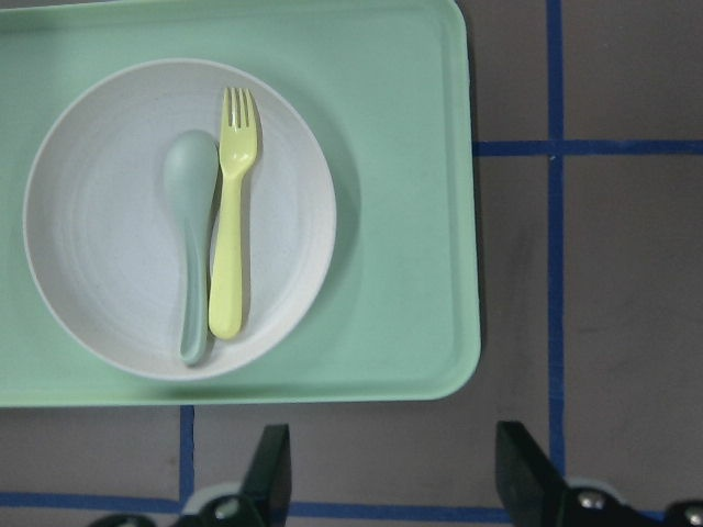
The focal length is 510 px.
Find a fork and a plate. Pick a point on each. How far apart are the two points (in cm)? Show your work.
Fork: pixel (237, 129), depth ≈ 33.0 cm
Plate: pixel (101, 235), depth ≈ 33.9 cm
Offset in the image plane ≈ 11.5 cm
Depth offset = 33.9 - 33.0 = 0.9 cm
Distance = √(offset in the image plane² + depth offset²) = √(11.5² + 0.9²) = 11.5 cm
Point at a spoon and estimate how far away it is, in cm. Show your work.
Pixel: (191, 164)
Opposite edges: (190, 131), (190, 365)
Size in pixels = 365 - 131 = 234 px
Actual size ≈ 15.3 cm
Depth = focal length · actual size / size in pixels = 510 · 15.3 / 234 = 33.3 cm
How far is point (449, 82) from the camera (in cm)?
33.3
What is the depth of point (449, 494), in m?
0.333
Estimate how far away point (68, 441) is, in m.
0.345
